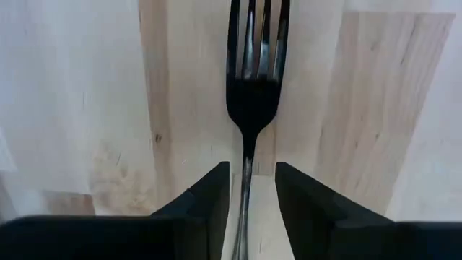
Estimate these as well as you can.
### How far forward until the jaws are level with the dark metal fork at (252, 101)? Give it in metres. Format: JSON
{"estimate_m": 0.011}

